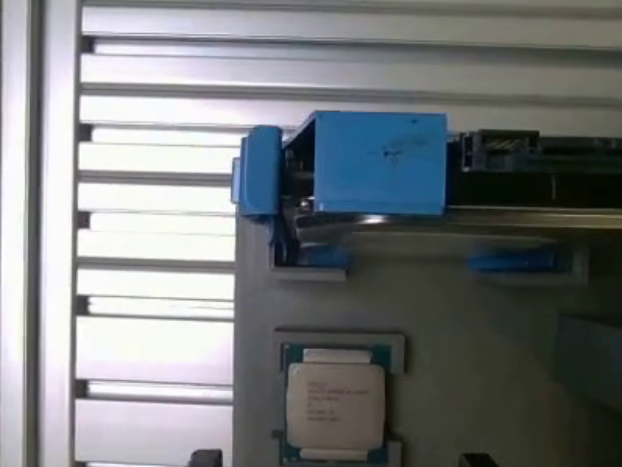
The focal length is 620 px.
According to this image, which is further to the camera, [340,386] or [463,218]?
[340,386]

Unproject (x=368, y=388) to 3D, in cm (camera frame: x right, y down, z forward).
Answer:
(2.5, 6.7, 26.1)

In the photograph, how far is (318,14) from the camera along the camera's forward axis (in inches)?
11.34

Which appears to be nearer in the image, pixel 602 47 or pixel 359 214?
pixel 359 214

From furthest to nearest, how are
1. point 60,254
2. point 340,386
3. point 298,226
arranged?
point 60,254
point 340,386
point 298,226

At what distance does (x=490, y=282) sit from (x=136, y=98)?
0.593 feet

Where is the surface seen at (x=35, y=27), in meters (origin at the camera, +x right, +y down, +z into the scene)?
(-0.128, -0.095, 0.288)

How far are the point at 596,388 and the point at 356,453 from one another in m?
0.100

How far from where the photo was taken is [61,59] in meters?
0.286

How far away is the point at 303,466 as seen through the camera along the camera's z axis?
0.265m

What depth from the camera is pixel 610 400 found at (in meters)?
0.221

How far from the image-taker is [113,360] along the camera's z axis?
0.281 m

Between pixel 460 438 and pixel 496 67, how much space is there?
0.168m

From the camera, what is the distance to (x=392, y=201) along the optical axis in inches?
4.78

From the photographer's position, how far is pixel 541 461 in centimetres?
27.1

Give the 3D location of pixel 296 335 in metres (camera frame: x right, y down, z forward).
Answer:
(-0.006, 0.045, 0.266)

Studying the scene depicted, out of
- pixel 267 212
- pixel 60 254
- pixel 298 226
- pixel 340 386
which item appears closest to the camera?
pixel 267 212

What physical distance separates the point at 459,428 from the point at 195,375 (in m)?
0.123

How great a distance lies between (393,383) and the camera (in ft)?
0.893

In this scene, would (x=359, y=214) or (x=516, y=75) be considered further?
(x=516, y=75)

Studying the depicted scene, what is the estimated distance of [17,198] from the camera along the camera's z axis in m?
0.282

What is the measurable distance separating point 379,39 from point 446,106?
43 mm

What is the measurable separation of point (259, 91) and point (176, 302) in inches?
4.12
